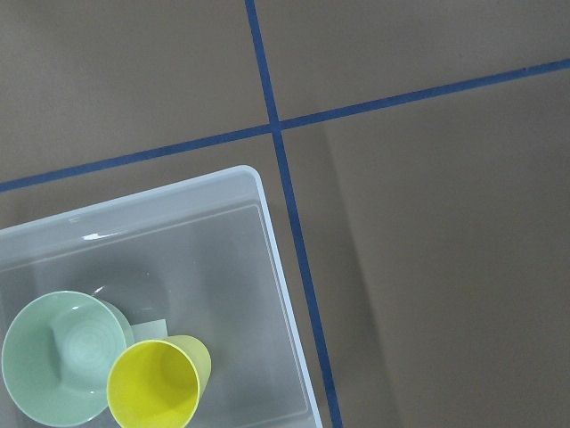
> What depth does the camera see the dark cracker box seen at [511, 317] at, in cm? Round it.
No dark cracker box in this image.
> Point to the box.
[264, 201]
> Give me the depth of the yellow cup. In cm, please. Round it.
39 cm.
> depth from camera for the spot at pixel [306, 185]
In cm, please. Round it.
43 cm.
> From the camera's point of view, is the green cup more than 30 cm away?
Yes.
